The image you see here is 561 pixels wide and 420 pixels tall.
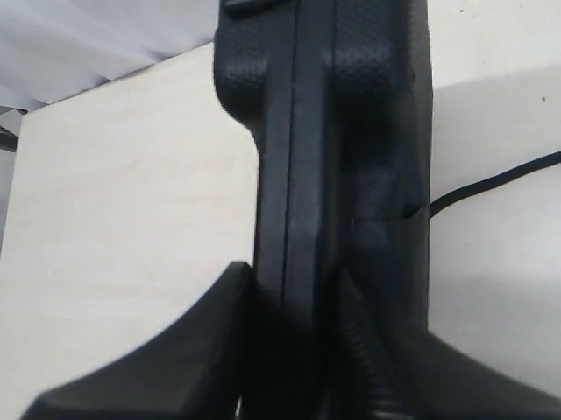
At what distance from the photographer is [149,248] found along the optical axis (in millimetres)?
463

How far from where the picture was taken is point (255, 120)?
123 millimetres

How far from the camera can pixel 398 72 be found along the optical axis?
0.343ft

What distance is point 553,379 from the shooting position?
0.837ft

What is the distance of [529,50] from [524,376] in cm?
21.5

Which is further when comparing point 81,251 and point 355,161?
point 81,251

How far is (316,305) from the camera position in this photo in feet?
0.316

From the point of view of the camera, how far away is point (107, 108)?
564 millimetres

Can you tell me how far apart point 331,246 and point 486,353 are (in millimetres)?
228

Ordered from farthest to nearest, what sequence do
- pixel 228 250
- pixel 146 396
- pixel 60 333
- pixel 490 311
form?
1. pixel 60 333
2. pixel 228 250
3. pixel 490 311
4. pixel 146 396

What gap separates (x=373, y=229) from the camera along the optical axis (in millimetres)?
127

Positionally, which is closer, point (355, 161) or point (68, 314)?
point (355, 161)

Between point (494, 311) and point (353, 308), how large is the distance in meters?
0.229

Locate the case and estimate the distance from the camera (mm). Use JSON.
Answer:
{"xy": [325, 132], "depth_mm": 104}

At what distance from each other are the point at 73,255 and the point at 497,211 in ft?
1.542

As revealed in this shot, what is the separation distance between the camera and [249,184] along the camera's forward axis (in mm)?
409

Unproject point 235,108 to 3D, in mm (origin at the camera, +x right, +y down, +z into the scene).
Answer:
(-12, -24, 122)

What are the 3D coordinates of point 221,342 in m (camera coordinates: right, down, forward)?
(-0.010, 0.026, 0.075)
